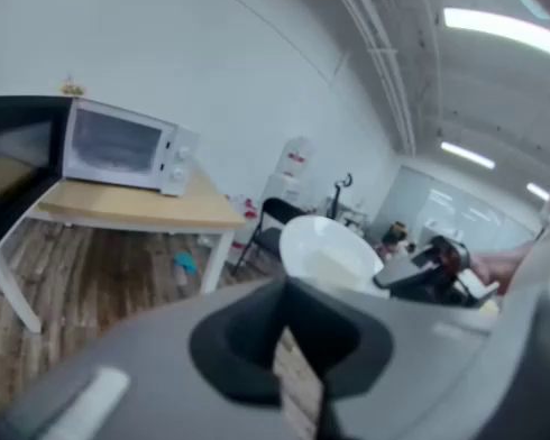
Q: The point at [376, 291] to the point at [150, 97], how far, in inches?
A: 56.9 in
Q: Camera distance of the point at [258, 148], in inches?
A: 59.6 in
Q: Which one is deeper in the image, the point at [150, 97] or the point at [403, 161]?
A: The point at [403, 161]
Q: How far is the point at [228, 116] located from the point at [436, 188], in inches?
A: 188.8 in
